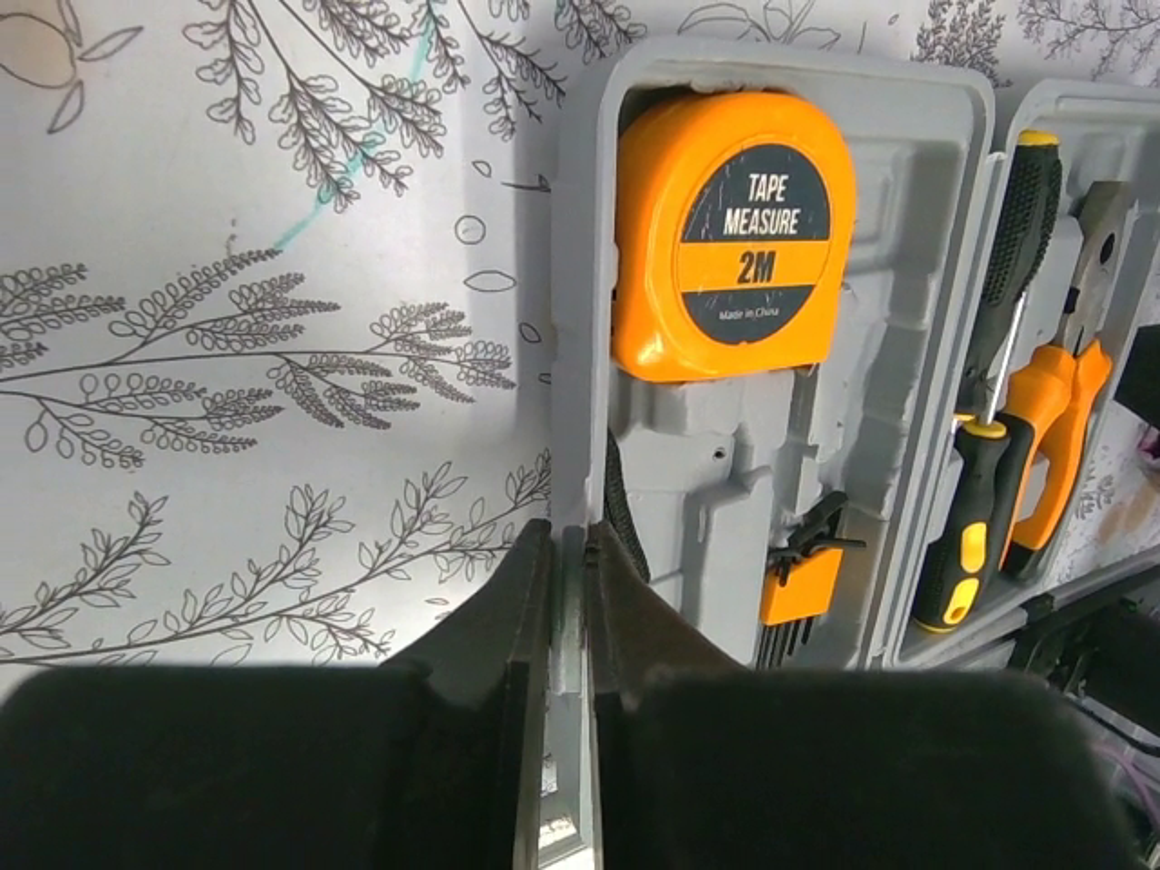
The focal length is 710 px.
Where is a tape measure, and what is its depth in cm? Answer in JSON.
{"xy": [734, 182], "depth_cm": 13.5}
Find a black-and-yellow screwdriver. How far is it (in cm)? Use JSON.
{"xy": [961, 562], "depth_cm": 24.9}
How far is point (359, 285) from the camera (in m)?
0.13
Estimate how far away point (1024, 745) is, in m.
0.03
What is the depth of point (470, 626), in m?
0.09
